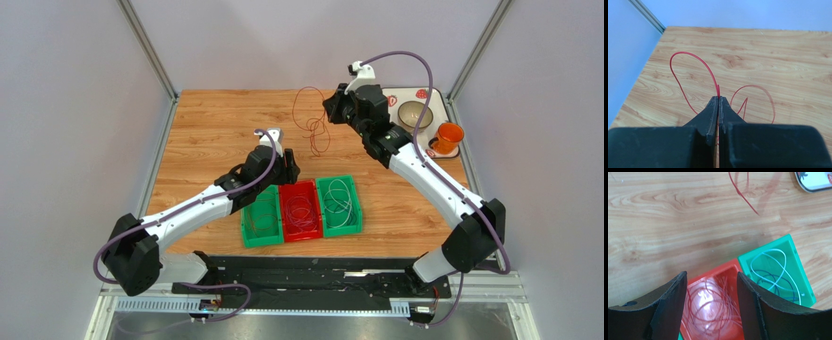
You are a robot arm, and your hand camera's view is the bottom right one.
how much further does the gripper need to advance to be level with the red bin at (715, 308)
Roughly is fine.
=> 3 cm.
